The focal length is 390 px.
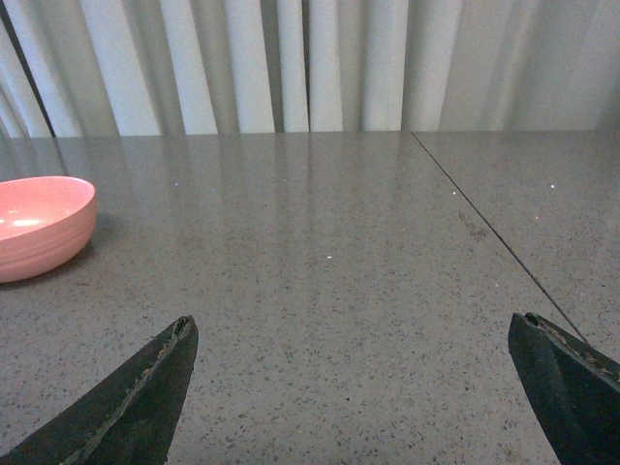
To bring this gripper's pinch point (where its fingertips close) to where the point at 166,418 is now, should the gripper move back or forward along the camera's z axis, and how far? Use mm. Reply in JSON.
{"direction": "back", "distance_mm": 18}

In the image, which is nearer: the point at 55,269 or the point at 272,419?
the point at 272,419

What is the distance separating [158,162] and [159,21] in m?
0.256

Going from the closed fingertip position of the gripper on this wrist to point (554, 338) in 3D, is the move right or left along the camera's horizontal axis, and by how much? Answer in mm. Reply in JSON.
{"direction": "right", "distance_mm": 46}

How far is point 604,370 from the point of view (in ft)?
0.244

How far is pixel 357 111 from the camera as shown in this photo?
74.3 cm

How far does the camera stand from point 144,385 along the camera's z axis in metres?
0.073

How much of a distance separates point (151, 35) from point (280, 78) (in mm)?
231

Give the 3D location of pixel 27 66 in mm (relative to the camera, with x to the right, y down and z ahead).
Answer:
(-499, -302, 674)

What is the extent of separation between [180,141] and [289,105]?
207 millimetres

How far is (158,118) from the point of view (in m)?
0.719

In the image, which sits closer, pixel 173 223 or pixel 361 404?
pixel 361 404

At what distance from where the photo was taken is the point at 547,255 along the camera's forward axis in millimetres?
353

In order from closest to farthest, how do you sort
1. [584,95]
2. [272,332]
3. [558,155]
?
1. [272,332]
2. [558,155]
3. [584,95]

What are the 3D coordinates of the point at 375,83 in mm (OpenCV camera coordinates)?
(117, -277, 693)

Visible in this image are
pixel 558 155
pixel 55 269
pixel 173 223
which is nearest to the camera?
pixel 55 269

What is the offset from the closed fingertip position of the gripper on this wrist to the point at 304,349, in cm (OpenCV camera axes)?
(-1.2, 5.2, 15.7)

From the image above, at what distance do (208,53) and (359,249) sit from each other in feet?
1.677

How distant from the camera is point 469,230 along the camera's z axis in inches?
15.59

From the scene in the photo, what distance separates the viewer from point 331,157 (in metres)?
0.597

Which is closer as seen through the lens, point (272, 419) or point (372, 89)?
point (272, 419)

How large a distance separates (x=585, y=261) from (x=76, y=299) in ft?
1.436

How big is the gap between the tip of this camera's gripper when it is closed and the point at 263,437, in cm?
13.7

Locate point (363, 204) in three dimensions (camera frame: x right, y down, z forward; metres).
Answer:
(0.062, -0.038, 0.449)

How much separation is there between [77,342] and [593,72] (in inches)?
34.38

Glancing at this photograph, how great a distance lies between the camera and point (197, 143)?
66.1 centimetres

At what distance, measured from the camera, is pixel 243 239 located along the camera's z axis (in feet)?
1.256
